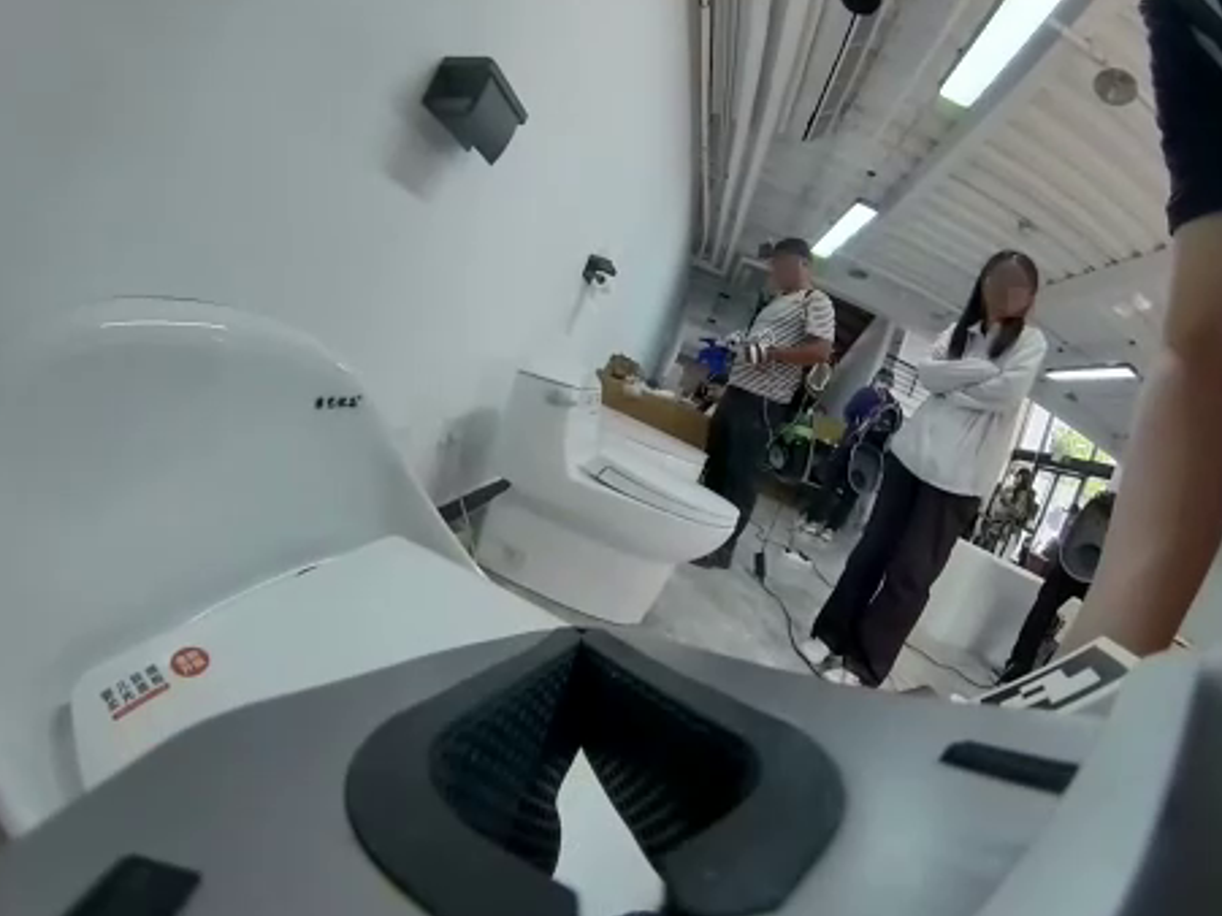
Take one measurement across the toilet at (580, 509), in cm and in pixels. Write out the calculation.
Real size: about 66.2 cm
Edges: (498, 434), (662, 584)
Size in pixels = sqrt((662 - 498)^2 + (584 - 434)^2) = 222 px
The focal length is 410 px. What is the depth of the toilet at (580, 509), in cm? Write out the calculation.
Depth = focal length * real size / size in pixels = 410 * 66.2 / 222 = 122.3 cm
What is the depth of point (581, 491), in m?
1.108
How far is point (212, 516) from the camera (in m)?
0.233
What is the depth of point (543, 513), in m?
1.200
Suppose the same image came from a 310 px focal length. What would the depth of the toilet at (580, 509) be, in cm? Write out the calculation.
Depth = focal length * real size / size in pixels = 310 * 66.2 / 222 = 92.4 cm
